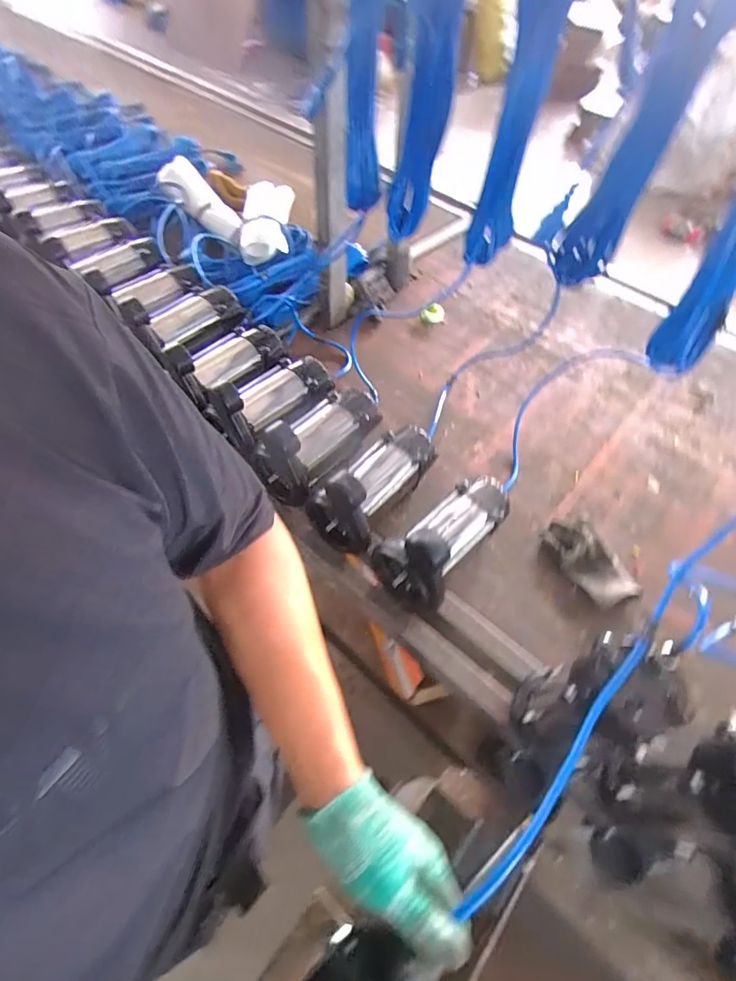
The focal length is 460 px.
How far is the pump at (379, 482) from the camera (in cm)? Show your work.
Edges: (416, 427), (326, 542)
Real span ≈ 23.9 cm
Span in pixels = √((416 − 326)² + (542 − 427)²) = 146 px
Depth = focal length × real span ÷ span in pixels = 460 × 23.9 ÷ 146 = 75.3 cm
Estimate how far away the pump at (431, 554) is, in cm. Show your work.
Edges: (487, 476), (395, 599)
Real span ≈ 23.4 cm
Span in pixels = √((487 − 395)² + (599 − 476)²) = 154 px
Depth = focal length × real span ÷ span in pixels = 460 × 23.4 ÷ 154 = 69.9 cm
